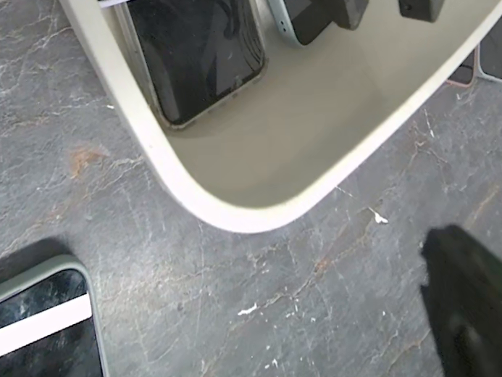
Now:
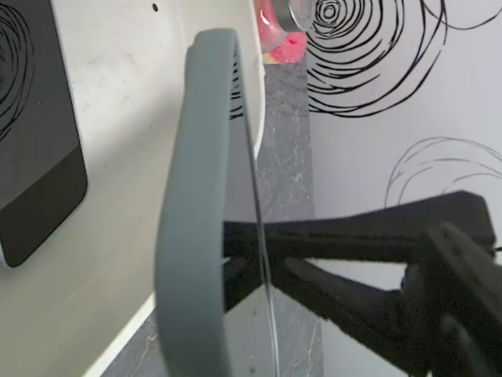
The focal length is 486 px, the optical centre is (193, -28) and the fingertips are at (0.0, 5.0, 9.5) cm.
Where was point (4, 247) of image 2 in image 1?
[293, 24]
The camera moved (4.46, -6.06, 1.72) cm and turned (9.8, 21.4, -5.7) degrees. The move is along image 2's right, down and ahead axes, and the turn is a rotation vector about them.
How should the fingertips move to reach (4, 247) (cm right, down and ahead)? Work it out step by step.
Same point in image 1: (293, 24)
Lens distortion: small, but non-square pixels can throw off triangulation
Estimated depth ≈ 25.1 cm
Right of the camera ≈ -9.7 cm
Down from the camera ≈ 13.3 cm
From the fingertips = (right, down, depth) − fingertips = (-9.7, 13.3, 25.1) − (0.0, 5.0, 9.5) = (-9.7, 8.3, 15.6) cm
If I closed now, would that point be between the fingertips? no
